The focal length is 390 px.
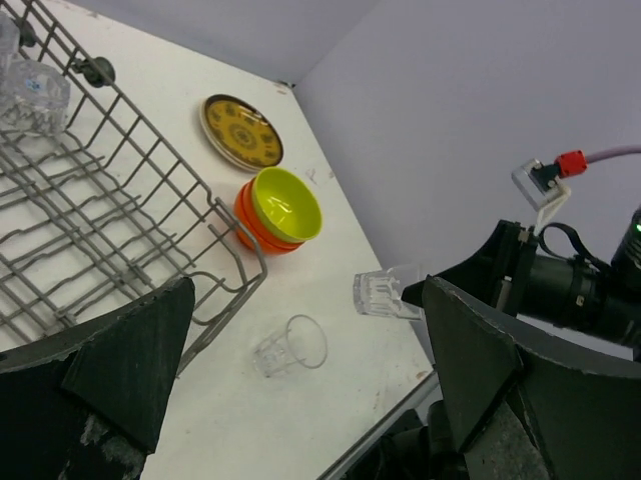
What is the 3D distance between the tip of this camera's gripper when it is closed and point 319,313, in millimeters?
459

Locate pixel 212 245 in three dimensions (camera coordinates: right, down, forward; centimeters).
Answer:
(-13.6, 0.3, 46.6)

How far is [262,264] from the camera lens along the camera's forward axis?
1.364ft

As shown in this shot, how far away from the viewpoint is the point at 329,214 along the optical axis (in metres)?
0.762

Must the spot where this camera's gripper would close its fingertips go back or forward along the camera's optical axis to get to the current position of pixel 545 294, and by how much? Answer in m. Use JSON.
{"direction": "forward", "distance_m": 0.172}

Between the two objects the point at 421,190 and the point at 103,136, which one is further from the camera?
the point at 421,190

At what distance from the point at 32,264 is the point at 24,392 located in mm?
344

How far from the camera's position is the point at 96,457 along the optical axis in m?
0.088

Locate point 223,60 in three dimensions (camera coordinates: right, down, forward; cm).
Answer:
(-20.6, -36.6, 77.7)

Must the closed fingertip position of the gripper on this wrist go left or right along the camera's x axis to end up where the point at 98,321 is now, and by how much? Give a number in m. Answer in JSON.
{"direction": "left", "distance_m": 0.052}

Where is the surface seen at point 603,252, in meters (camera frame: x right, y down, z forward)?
(0.457, 0.016, 0.638)

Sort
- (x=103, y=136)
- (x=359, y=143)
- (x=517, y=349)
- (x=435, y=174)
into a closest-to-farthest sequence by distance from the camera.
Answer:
(x=517, y=349) < (x=103, y=136) < (x=435, y=174) < (x=359, y=143)

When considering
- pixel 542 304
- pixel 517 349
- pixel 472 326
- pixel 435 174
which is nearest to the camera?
pixel 517 349

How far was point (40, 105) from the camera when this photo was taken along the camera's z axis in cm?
34.9

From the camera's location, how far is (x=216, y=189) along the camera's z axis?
564 mm

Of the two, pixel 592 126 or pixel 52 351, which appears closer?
pixel 52 351

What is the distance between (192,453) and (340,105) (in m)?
0.762

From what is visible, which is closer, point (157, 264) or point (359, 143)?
point (157, 264)

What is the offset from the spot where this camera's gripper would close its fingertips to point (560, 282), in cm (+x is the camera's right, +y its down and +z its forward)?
(20.0, 0.8, 16.9)

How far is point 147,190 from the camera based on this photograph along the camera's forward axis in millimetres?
474

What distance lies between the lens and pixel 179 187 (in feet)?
1.689

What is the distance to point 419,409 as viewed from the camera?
2.168ft

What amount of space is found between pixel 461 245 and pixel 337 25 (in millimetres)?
540

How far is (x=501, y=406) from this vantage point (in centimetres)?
8.6

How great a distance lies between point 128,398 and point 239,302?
0.282 m

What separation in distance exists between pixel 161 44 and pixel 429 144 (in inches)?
20.47

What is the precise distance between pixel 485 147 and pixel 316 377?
52.0cm
